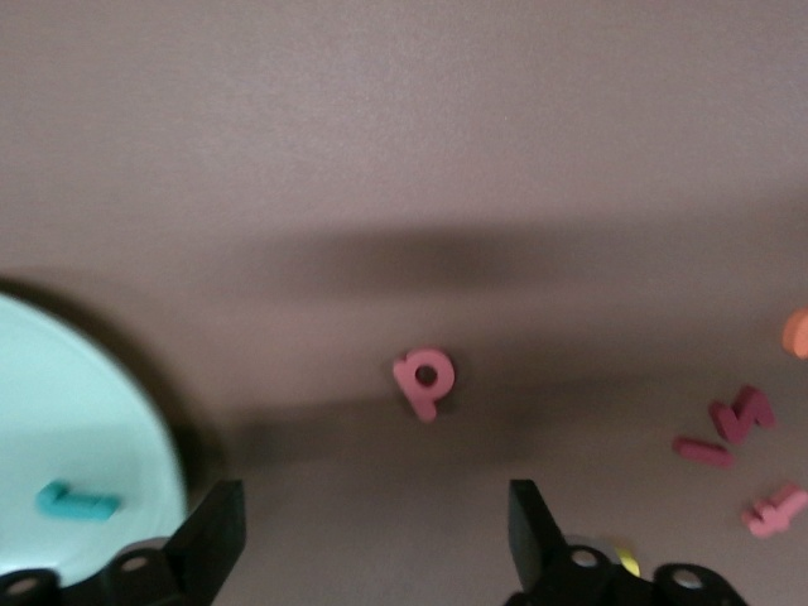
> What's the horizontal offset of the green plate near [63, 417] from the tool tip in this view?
left by 14.9 centimeters
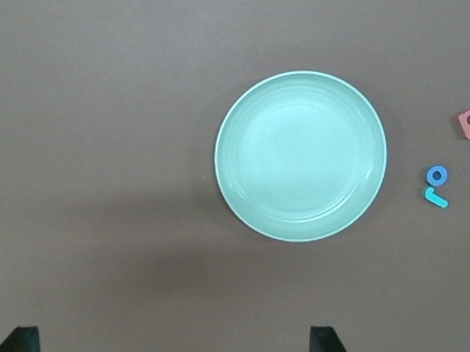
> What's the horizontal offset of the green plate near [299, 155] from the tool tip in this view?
right by 12.2 centimeters
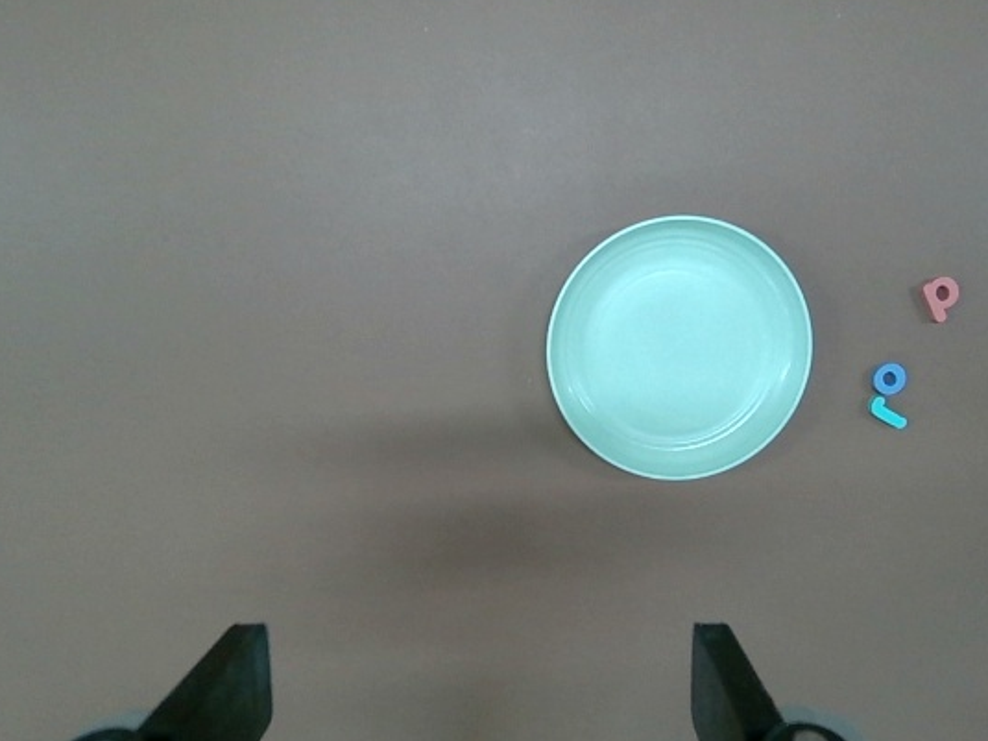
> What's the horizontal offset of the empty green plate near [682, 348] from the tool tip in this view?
right by 12.8 centimeters
